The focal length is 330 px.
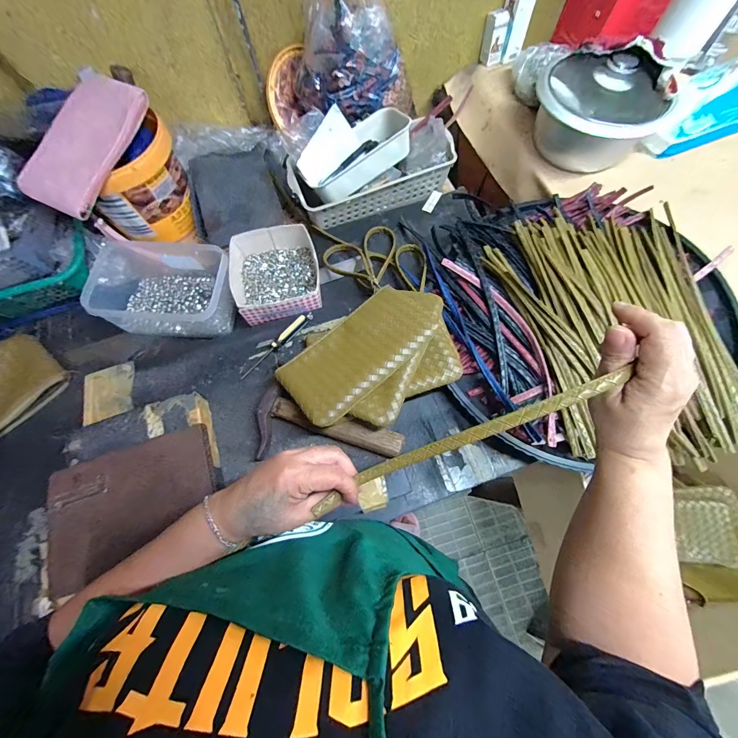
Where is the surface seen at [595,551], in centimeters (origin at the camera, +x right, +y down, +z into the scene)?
(18.1, 14.6, 26.1)

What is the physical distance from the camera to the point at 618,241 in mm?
514

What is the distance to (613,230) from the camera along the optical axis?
52.1 cm

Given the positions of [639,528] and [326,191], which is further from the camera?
[326,191]

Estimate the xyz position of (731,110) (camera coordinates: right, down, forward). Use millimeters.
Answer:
(653, -466, 587)

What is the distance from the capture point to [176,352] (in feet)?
1.668

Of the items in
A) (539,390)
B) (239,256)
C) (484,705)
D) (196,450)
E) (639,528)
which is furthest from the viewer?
(239,256)

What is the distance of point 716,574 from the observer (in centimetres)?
61.2

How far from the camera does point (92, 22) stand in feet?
1.554

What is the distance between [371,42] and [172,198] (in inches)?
16.77

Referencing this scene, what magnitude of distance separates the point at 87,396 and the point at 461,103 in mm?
899

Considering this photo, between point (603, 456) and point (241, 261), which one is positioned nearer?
point (603, 456)

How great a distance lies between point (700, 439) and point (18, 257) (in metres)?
0.970

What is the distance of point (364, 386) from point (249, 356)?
0.205m

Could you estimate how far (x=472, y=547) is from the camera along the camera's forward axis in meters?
1.104

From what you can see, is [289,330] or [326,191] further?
[326,191]

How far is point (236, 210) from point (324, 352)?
369 mm

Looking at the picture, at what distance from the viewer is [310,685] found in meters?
0.172

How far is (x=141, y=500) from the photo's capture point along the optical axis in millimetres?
370

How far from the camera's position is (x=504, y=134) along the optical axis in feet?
2.195

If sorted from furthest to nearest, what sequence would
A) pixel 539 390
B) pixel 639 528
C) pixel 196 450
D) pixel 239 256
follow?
pixel 239 256, pixel 539 390, pixel 196 450, pixel 639 528

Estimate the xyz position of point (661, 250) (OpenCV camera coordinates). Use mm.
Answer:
(456, -185, 509)

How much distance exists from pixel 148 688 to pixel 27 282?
24.52 inches
